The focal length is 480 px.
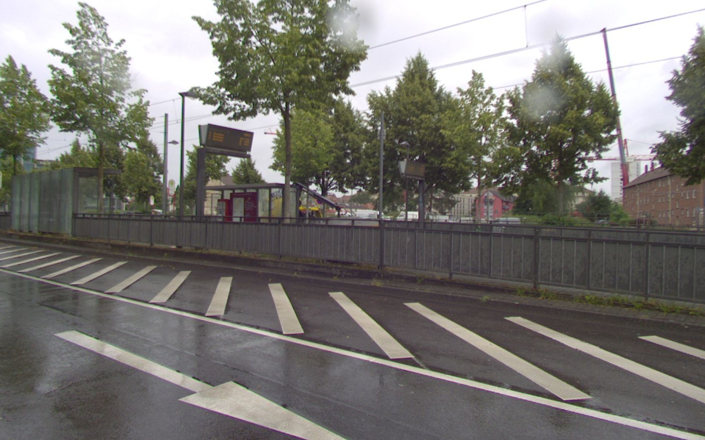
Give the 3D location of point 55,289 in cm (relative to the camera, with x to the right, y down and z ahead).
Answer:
(-568, 130, 900)

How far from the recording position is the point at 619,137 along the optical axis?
2905 centimetres

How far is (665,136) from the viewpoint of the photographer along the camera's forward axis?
26.4m

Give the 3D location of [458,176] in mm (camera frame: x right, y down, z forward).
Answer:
(7050, -2838, 32135)

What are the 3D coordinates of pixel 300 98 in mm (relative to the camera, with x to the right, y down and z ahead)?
(-1247, -2861, 11420)

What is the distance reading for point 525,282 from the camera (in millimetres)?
7592

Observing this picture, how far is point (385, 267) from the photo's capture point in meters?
9.15

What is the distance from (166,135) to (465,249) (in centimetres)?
3273

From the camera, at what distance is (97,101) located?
16513 millimetres

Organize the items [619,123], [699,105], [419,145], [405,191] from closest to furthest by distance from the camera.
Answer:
[699,105] < [619,123] < [419,145] < [405,191]

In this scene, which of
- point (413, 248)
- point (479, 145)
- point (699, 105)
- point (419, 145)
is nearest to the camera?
point (413, 248)

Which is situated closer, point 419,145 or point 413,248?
point 413,248

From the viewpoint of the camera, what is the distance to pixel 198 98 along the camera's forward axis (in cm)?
1201

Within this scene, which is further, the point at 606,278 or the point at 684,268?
the point at 606,278

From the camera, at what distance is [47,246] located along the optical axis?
1812cm

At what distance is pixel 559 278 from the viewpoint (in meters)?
7.21

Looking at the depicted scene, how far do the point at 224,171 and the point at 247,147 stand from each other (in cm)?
1889

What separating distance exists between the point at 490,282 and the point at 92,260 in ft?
39.1

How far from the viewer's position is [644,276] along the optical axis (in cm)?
660

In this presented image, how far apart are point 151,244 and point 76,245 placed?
515cm

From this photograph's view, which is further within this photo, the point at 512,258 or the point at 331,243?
the point at 331,243

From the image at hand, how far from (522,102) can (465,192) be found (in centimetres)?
766

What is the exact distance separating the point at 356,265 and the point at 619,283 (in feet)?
15.3
